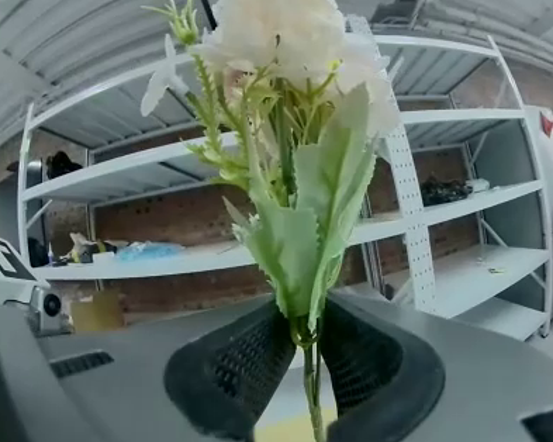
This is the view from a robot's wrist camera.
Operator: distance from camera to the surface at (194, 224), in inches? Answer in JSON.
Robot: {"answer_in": 56.3}
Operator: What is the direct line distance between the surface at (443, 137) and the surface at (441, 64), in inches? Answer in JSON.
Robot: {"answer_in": 19.0}
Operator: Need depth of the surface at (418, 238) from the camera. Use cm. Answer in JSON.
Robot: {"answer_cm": 69.4}
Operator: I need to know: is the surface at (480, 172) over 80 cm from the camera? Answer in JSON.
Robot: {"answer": true}
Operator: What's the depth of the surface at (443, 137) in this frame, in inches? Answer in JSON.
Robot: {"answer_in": 42.3}
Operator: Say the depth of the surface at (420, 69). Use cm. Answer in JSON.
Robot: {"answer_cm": 90.7}
